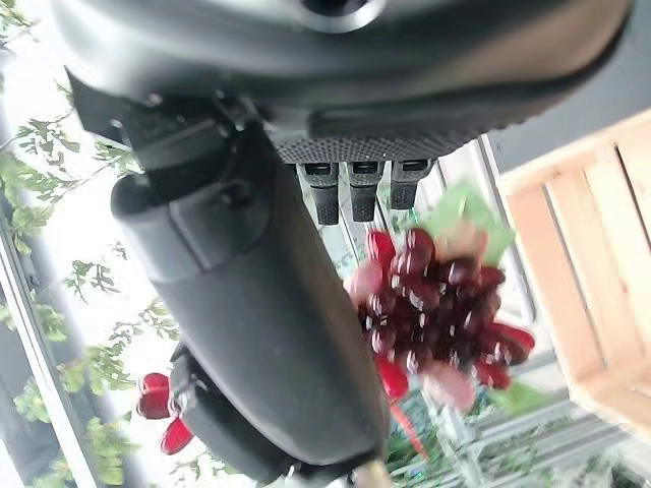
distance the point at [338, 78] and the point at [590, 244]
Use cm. 56.0
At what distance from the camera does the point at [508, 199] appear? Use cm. 45.7
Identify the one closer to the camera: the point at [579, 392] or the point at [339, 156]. point at [339, 156]
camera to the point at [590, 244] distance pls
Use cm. 44.8
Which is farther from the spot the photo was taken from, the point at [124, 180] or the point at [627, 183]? point at [627, 183]
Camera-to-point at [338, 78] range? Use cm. 4.6
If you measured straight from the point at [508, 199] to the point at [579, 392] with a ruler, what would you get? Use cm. 30.4
